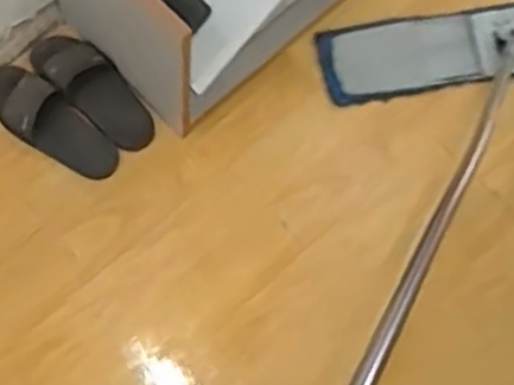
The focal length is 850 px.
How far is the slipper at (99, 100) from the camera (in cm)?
144.7
